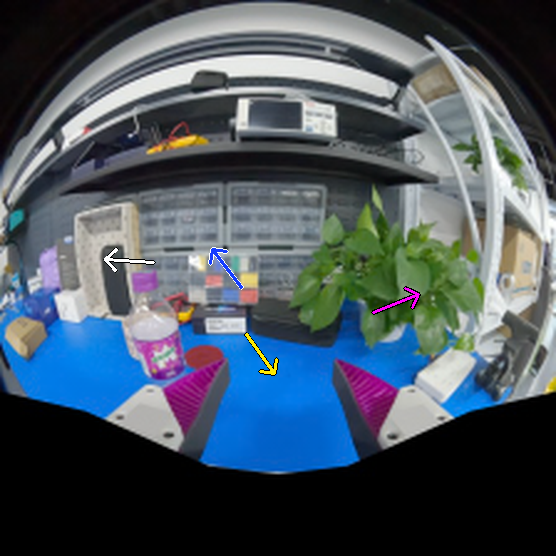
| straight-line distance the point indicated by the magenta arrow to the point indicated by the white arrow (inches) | 28.7 |
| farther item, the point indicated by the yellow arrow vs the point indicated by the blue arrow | point indicated by the blue arrow |
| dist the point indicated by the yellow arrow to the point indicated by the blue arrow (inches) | 14.9 |
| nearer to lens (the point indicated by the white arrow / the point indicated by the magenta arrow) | point indicated by the magenta arrow |
